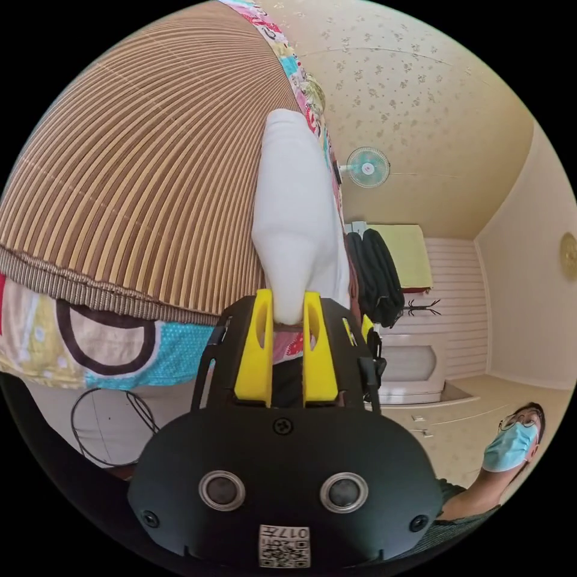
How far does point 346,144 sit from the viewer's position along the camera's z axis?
122.6cm

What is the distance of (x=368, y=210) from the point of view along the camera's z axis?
7.103 ft

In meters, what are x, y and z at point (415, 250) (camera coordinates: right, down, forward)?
(1.905, -0.658, 2.146)

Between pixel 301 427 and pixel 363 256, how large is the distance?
67.3 cm

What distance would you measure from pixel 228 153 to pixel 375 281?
0.583m

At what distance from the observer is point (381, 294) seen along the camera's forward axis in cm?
55.0

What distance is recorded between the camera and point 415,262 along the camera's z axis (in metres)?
2.108

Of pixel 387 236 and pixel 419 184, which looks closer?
pixel 419 184

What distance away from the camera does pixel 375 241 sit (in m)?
0.627

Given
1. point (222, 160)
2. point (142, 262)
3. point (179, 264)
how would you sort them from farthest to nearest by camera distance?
point (222, 160)
point (179, 264)
point (142, 262)

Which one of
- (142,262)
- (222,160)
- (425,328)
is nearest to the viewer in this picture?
(142,262)

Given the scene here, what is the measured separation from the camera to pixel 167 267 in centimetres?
10.1

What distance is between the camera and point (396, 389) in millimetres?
2090

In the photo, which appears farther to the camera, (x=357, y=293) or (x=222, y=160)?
(x=357, y=293)

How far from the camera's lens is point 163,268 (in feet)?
0.322

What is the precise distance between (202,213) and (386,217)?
2853 millimetres

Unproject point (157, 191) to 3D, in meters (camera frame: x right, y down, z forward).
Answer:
(-0.097, -0.074, 0.086)

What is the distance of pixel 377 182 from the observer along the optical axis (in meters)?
1.243

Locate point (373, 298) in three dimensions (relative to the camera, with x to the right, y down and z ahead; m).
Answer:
(0.298, 0.019, 0.575)

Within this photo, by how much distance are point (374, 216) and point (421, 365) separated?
2425 millimetres

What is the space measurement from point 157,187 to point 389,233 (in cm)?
289.8

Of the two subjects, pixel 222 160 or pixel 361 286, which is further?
pixel 361 286

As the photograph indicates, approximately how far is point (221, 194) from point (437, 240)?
378.3 cm
